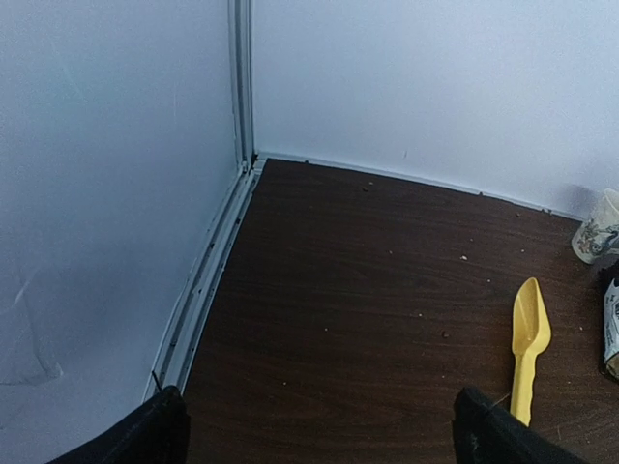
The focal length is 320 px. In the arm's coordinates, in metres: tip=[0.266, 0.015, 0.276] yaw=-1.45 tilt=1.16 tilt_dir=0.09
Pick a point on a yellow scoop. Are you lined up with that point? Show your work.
Yellow scoop: pixel (532, 326)
Where the gripper would land if it went straight down: (300, 459)
Gap right in the picture ≈ 0.303 m
Gap up in the picture ≈ 0.138 m
Picture right, in the arm's axes = (cos(yaw), sin(yaw)) = (cos(-1.45), sin(-1.45)) = (0.121, -0.993)
Picture up, in the arm's axes = (-sin(yaw), cos(yaw)) = (0.993, 0.121)
Move = gap right × picture right + gap up × picture up = 0.303 × (0.121, -0.993) + 0.138 × (0.993, 0.121) = (0.174, -0.284) m
Target = tip + move = (0.266, 0.015) + (0.174, -0.284) = (0.440, -0.269) m
Length of the move = √(0.174² + (-0.284)²) = 0.333 m
Lined up (within 0.02 m)? 0.333 ≥ 0.02, so no
